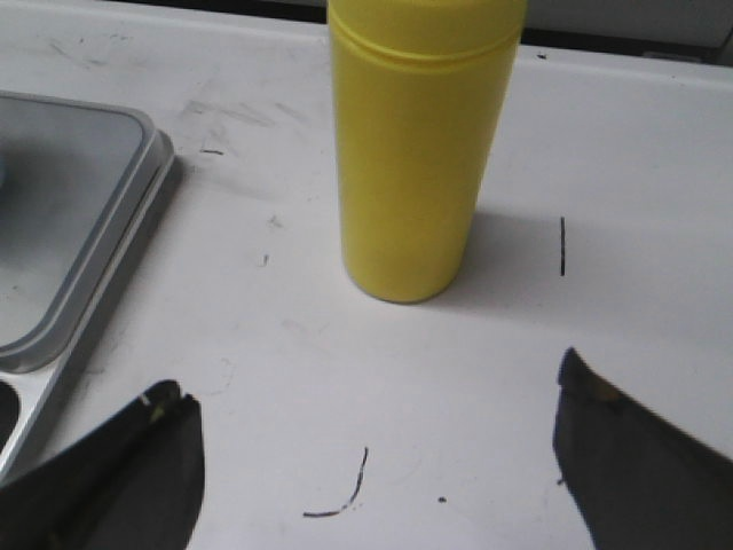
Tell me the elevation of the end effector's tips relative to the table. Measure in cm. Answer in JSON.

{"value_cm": 13.3}

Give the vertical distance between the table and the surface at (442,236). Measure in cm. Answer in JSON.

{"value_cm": 5.2}

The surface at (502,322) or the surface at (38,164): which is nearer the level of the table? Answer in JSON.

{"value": "surface at (502,322)"}

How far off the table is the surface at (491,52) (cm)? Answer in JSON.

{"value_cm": 14.4}

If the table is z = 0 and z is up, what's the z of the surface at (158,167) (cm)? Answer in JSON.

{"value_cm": 2.1}

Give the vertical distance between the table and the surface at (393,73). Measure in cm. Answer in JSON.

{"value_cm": 13.9}

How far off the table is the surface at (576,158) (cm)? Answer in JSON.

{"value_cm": 0.0}

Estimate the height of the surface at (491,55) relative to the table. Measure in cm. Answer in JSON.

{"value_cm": 14.3}

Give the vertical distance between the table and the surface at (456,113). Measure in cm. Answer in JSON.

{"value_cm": 12.4}

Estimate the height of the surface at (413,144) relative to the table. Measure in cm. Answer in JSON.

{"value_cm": 11.1}

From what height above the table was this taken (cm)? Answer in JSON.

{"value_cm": 24.8}

